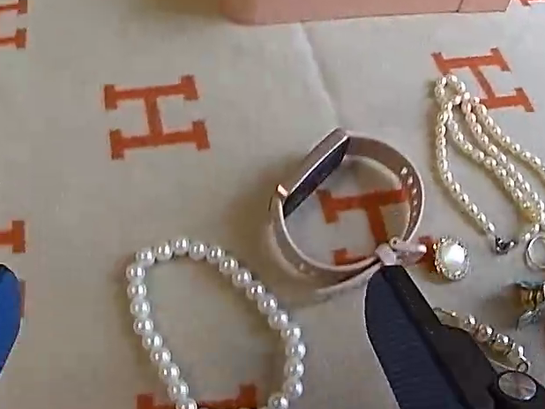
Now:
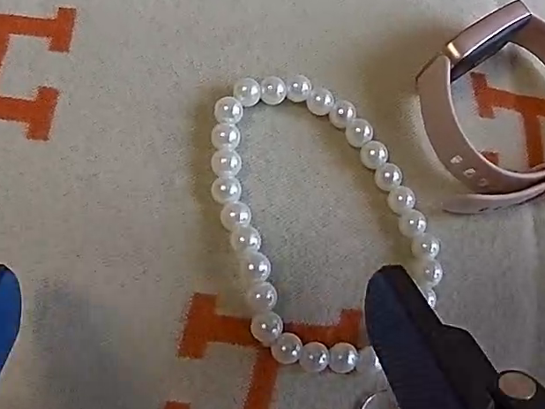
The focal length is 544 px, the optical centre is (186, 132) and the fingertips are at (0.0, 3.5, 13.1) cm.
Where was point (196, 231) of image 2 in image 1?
[129, 356]
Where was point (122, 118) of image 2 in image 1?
[67, 292]
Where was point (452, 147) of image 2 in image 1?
[296, 259]
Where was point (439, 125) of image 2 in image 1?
[284, 246]
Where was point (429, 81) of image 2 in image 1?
[274, 214]
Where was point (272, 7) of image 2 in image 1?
[157, 186]
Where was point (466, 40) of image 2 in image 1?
[295, 177]
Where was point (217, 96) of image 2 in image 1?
[126, 264]
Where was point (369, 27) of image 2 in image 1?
[232, 180]
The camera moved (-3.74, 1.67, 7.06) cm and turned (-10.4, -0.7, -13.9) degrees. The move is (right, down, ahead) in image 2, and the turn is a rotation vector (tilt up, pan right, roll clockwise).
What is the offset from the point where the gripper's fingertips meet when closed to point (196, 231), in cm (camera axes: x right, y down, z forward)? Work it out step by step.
Same point in image 1: (129, 356)
Lens distortion: too large to triangulate
Depth by eye ≈ 13.9 cm
Right of the camera = (x − centre x) × depth ÷ focal length = (196 − 186) × 13.9 ÷ 544 = 0.3 cm
Down from the camera = (y − centre y) × depth ÷ focal length = (231 − 132) × 13.9 ÷ 544 = 2.5 cm
From the fingertips = (right, down, depth) − fingertips = (0.3, 2.5, 13.9) − (0.0, 3.5, 13.1) = (0.3, -1.0, 0.8) cm
Is that point where the fingertips would close? maybe
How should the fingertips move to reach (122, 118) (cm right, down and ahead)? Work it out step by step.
Same point in image 1: (67, 292)
Lens distortion: too large to triangulate
Depth by eye ≈ 15.0 cm
Right of the camera = (x − centre x) × depth ÷ focal length = (122 − 186) × 15.0 ÷ 544 = -1.8 cm
Down from the camera = (y − centre y) × depth ÷ focal length = (118 − 132) × 15.0 ÷ 544 = -0.4 cm
From the fingertips = (right, down, depth) − fingertips = (-1.8, -0.4, 15.0) − (0.0, 3.5, 13.1) = (-1.8, -3.9, 1.9) cm
Is that point where the fingertips would close? no
